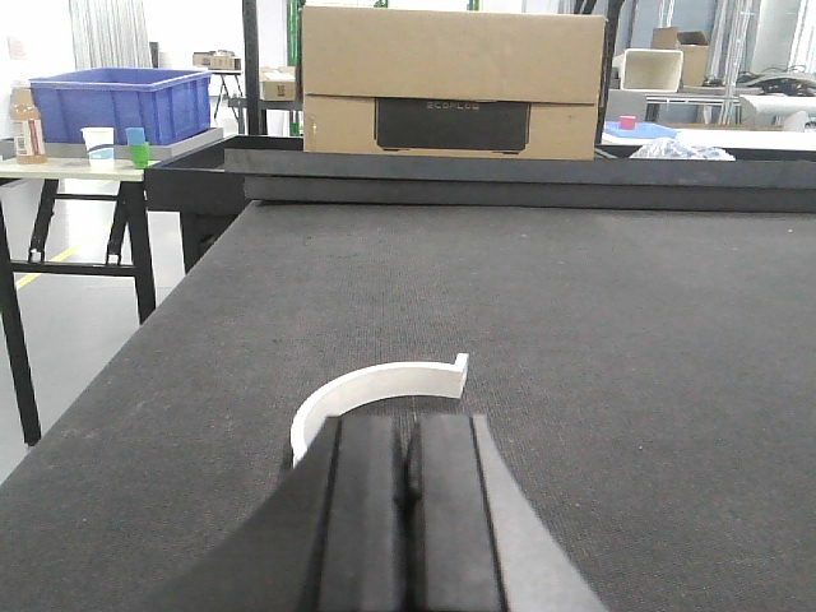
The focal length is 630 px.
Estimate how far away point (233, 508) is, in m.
0.342
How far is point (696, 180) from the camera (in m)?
1.007
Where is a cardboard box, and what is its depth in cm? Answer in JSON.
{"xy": [453, 83], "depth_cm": 99.1}
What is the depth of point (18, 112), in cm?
157.0
